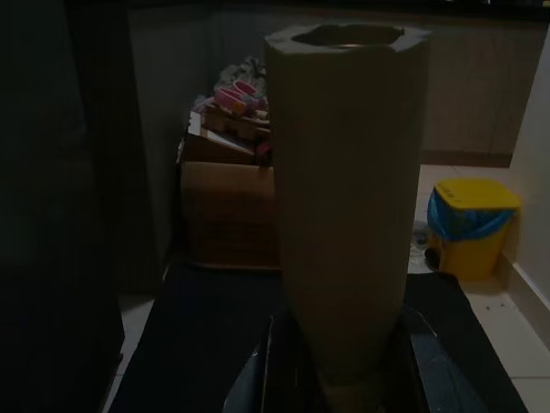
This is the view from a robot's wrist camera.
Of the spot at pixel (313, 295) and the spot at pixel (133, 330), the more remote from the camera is the spot at pixel (133, 330).
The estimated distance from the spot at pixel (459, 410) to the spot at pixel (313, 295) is 3cm.
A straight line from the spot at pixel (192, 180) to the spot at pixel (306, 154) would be 125cm long.
